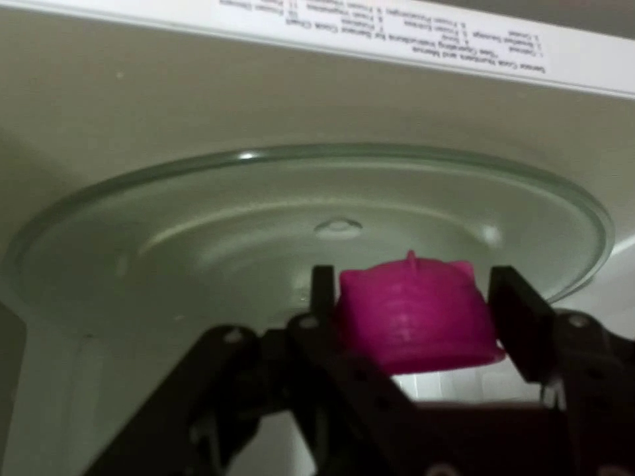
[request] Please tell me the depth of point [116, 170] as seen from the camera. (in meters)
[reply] 0.22 m
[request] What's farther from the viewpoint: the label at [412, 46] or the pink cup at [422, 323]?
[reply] The label
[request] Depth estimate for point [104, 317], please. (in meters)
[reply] 0.37 m
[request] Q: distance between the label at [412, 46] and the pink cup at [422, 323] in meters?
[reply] 0.10 m
